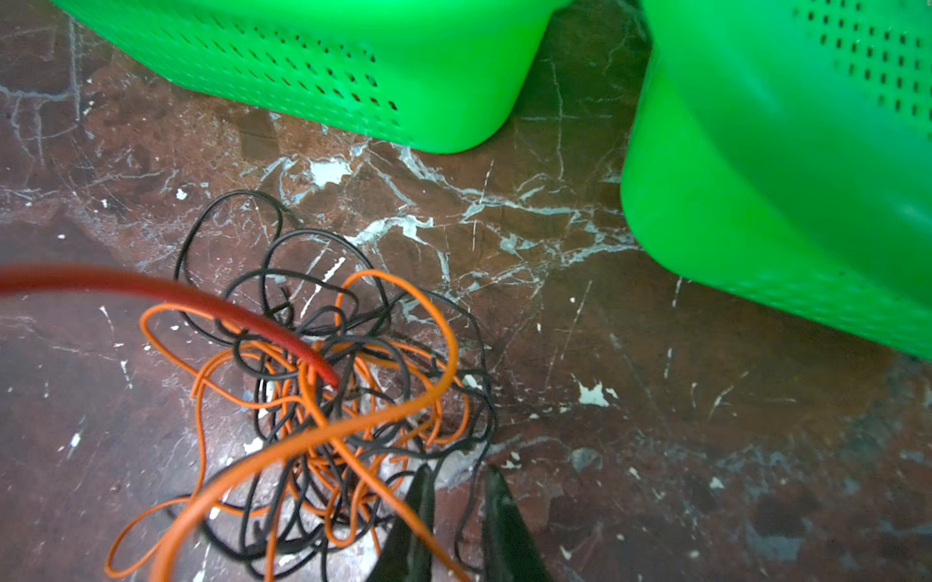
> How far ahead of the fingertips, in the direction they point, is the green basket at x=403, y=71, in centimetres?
approximately 5.4 cm
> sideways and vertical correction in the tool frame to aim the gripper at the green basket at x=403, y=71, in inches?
0.5 in left; 3.9 in up
